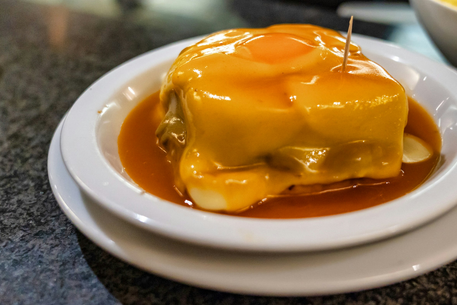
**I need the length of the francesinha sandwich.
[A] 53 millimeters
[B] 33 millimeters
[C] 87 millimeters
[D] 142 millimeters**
D

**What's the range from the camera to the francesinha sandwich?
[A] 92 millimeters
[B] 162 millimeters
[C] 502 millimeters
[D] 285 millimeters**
D

